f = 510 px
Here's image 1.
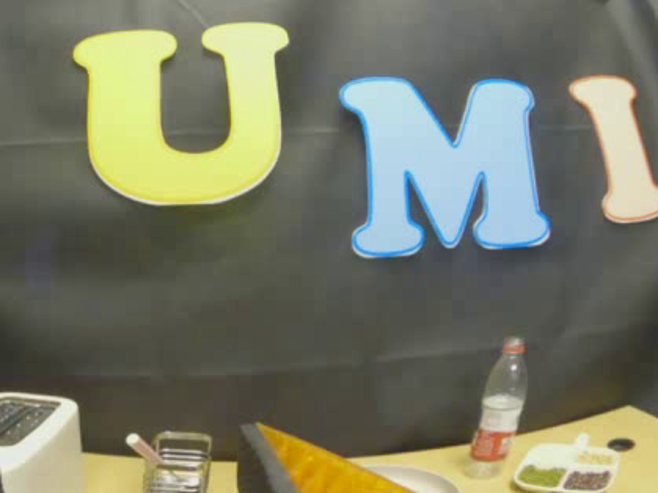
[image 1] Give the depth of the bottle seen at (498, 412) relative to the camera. 0.664 metres
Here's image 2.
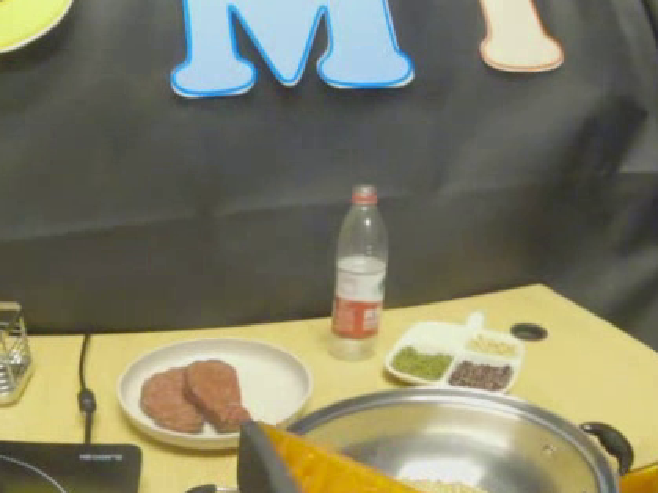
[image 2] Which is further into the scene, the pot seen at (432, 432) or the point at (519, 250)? the point at (519, 250)
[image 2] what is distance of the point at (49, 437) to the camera 0.430 metres
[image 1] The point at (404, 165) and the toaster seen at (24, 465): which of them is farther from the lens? the point at (404, 165)
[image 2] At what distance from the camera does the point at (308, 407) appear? 0.535 metres
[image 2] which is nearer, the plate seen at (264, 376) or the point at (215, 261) the plate seen at (264, 376)
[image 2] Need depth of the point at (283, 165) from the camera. 0.706 metres
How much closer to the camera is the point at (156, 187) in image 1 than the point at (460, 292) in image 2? 0.152 metres
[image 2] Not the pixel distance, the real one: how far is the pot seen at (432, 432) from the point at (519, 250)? 0.529 metres
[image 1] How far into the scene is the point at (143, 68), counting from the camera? 0.722 metres
